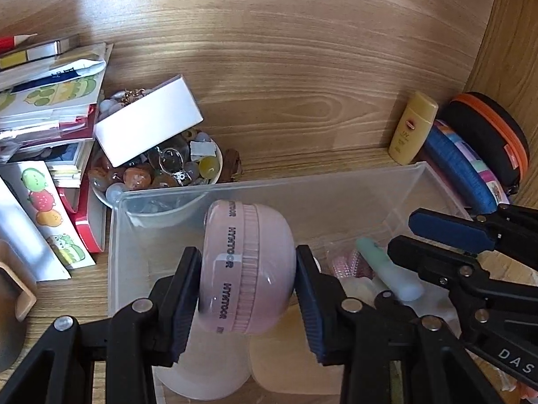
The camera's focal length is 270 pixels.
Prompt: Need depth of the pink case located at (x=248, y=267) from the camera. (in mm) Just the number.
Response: 93

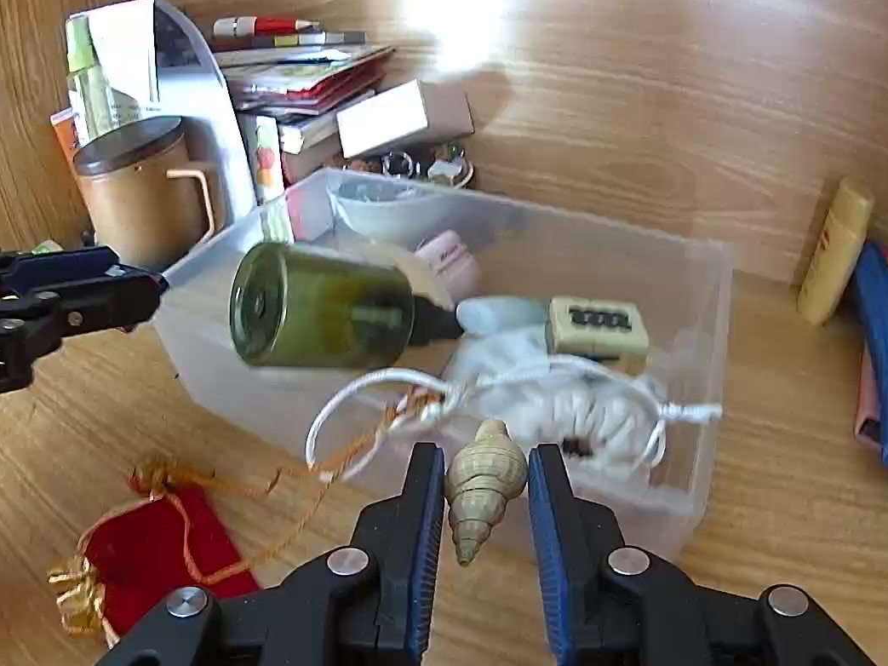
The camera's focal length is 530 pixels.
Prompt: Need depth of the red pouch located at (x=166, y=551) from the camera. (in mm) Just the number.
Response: 178

